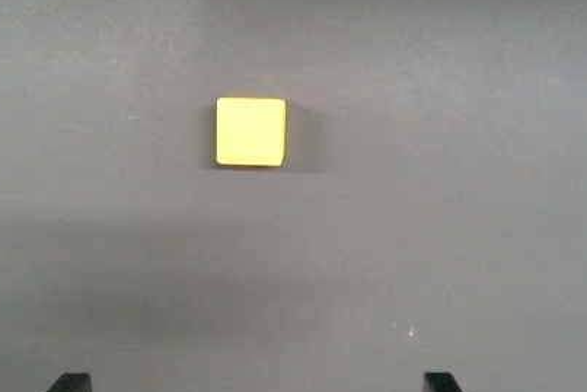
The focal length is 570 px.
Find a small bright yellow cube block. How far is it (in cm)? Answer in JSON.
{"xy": [248, 124], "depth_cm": 43.3}
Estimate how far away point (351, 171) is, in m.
0.483
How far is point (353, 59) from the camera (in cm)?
46.6
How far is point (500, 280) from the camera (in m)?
0.495
